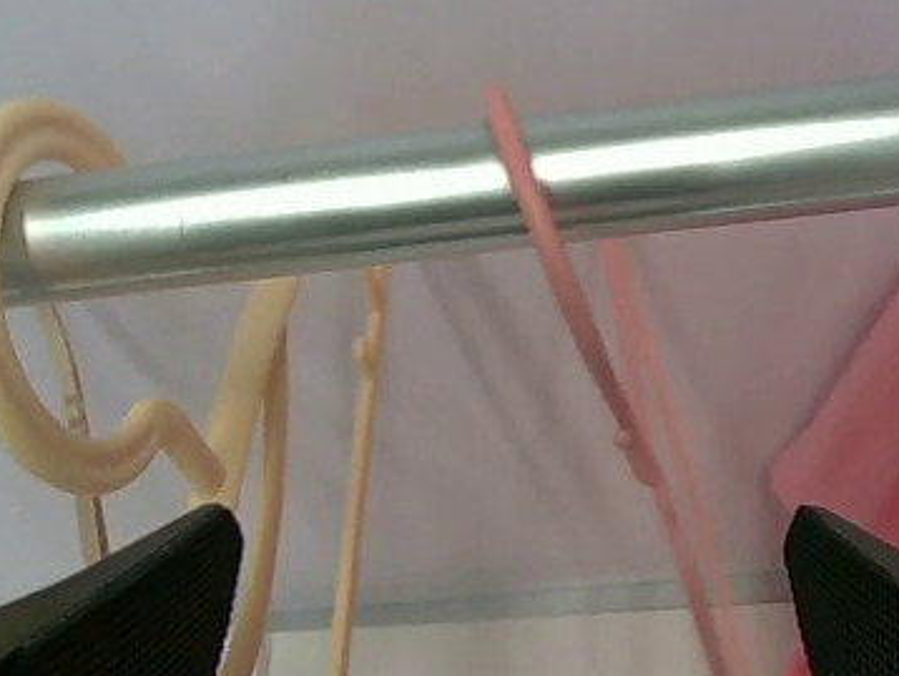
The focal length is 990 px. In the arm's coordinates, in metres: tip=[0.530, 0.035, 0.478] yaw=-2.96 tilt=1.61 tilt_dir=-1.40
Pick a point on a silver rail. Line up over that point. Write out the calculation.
Silver rail: pixel (764, 149)
Where the gripper would land: below the picture
Error right in the picture ≈ 0.042 m
Error up in the picture ≈ 0.035 m
Picture right, in the arm's axes = (cos(yaw), sin(yaw)) = (cos(-2.96), sin(-2.96)) = (-0.984, -0.181)
Picture up, in the arm's axes = (-sin(yaw), cos(yaw)) = (0.181, -0.984)
Move = error right × picture right + error up × picture up = 0.042 × (-0.984, -0.181) + 0.035 × (0.181, -0.984) = (-0.035, -0.042) m
New position = tip + move = (0.530, 0.035) + (-0.035, -0.042) = (0.495, -0.007) m
Length of the move = √((-0.035)² + (-0.042)²) = 0.055 m
Already lined up (within 0.02 m)? 0.055 ≥ 0.02, so no
